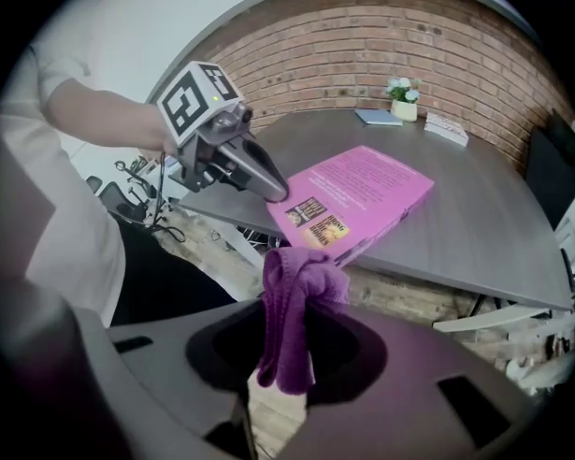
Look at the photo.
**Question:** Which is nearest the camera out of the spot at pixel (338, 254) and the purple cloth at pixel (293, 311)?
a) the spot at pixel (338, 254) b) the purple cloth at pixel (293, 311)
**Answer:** b)

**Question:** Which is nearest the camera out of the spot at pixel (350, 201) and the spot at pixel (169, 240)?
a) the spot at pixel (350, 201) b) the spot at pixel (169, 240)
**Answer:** a)

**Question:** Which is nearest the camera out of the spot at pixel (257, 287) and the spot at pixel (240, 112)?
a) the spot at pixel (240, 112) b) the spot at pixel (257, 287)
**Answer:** a)

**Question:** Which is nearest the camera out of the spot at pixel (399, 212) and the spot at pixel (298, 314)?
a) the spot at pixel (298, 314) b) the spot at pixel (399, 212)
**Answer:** a)

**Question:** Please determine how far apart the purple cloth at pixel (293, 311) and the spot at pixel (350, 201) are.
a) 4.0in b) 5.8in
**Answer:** b)

